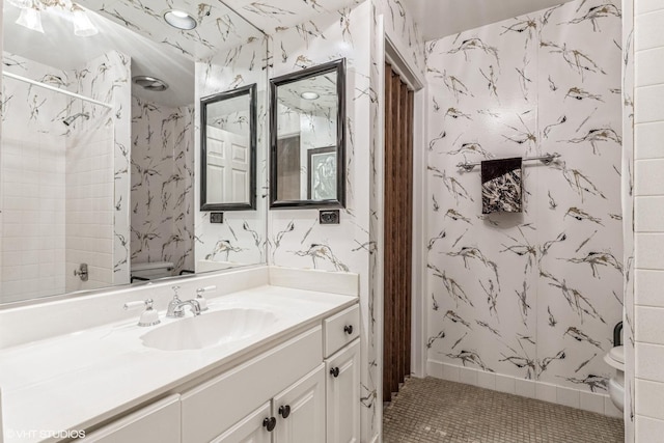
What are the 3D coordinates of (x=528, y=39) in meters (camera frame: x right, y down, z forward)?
(1.28, -1.18, 2.20)

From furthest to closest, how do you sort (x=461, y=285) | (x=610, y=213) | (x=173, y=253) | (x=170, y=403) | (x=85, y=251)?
(x=461, y=285) > (x=610, y=213) > (x=173, y=253) > (x=85, y=251) > (x=170, y=403)

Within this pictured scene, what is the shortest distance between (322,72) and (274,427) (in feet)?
5.08

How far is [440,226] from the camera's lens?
97.7 inches

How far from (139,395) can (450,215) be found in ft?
7.20

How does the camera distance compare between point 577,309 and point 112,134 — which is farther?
point 577,309

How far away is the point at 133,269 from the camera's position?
1.30m

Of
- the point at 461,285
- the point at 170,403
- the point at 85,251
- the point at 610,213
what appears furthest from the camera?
the point at 461,285

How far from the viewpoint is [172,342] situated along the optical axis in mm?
1175

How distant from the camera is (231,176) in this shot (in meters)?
1.82

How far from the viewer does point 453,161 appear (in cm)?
242

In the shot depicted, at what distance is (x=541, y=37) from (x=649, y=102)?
1576 mm

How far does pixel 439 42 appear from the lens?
2.48 meters

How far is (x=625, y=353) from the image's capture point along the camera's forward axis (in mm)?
1070

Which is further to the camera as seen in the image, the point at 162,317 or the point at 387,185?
the point at 387,185

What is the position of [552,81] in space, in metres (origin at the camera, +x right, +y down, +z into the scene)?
(1.39, -0.89, 2.13)

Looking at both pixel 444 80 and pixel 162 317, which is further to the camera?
pixel 444 80

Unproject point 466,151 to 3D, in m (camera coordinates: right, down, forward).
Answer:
(0.95, -0.49, 2.38)

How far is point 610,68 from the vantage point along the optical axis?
1.98 m

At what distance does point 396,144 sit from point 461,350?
152 cm

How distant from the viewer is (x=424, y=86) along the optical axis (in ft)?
8.16

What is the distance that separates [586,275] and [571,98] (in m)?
1.09

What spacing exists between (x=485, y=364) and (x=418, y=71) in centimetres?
209
